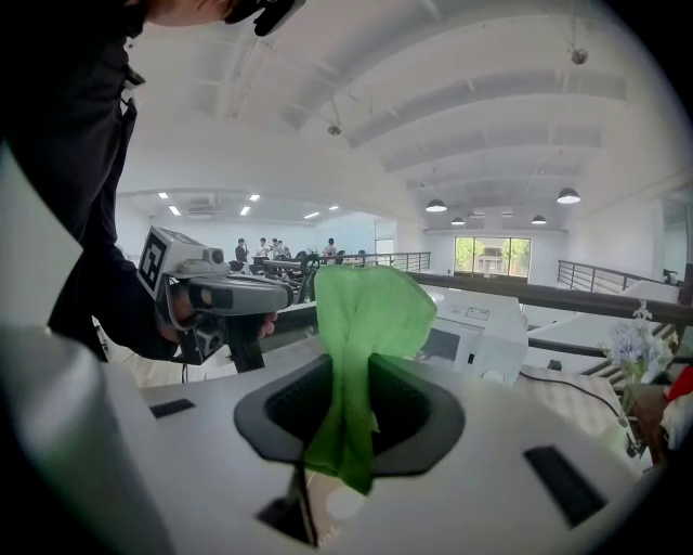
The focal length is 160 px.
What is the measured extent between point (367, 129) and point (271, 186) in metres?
2.165

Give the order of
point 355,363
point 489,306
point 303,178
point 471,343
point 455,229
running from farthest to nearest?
point 455,229
point 303,178
point 489,306
point 471,343
point 355,363

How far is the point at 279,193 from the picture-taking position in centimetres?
260.9

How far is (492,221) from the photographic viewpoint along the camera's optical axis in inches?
179.99

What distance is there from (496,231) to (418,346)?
7.016 meters

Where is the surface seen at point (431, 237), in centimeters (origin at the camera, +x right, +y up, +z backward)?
(318.7, 149.6, -602.0)

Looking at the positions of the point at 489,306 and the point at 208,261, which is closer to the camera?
the point at 208,261

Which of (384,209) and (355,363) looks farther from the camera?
(384,209)

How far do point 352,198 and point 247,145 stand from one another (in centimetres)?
238.8

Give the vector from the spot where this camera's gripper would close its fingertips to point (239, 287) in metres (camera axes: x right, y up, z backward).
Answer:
(-0.094, 0.042, -0.025)

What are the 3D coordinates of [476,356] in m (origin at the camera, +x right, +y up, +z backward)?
(0.227, -0.145, -0.235)

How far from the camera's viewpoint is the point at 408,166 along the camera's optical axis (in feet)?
11.987

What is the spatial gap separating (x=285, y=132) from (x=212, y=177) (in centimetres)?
146.1

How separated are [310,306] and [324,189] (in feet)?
10.825

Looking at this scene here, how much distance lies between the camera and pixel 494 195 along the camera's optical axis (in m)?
3.904

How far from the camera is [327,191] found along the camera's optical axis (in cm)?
317.4

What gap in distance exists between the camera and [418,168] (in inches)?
144.78

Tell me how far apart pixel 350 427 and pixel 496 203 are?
22.308ft

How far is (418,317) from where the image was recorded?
102 mm

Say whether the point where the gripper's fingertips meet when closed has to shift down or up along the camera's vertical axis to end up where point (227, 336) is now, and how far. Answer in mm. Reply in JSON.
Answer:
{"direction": "down", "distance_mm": 21}

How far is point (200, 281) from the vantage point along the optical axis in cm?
12.5

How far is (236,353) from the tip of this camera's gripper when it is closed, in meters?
0.163

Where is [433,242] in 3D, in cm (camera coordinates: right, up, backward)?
(328.6, 133.0, -604.2)

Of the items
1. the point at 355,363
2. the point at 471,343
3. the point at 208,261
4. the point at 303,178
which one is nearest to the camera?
the point at 355,363

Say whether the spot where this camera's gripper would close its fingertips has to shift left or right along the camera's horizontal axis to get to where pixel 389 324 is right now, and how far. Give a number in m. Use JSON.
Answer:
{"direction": "right", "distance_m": 0.032}

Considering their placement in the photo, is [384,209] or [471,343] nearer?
[471,343]

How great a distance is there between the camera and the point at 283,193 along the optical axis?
103.60 inches
